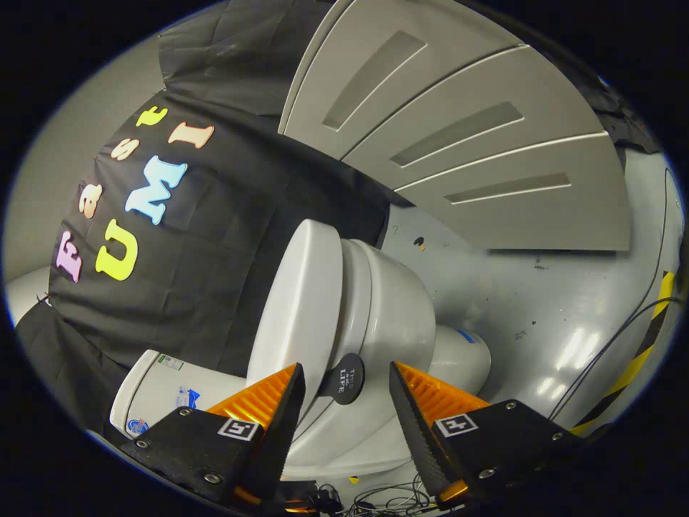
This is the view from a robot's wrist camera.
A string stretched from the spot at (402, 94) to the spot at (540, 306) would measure 39 centimetres.
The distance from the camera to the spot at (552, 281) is 27 centimetres.
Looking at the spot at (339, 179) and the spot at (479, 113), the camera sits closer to the spot at (479, 113).
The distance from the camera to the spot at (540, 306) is 28 centimetres.
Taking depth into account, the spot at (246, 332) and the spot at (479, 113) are 106 centimetres apart.
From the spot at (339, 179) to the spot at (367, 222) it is 29 centimetres.
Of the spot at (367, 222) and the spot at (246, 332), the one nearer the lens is the spot at (246, 332).
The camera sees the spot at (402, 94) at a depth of 16 centimetres.
